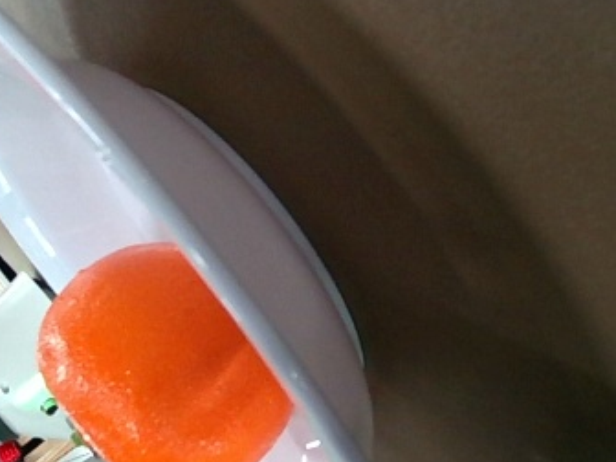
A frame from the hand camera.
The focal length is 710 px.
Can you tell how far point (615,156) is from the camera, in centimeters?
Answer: around 8.0 cm
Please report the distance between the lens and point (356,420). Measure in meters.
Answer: around 0.121 m
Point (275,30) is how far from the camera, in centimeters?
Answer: around 11.8 cm
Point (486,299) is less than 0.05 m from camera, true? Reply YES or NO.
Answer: NO
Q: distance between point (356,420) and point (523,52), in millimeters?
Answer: around 69 mm
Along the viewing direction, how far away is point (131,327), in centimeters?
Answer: around 17.3 cm
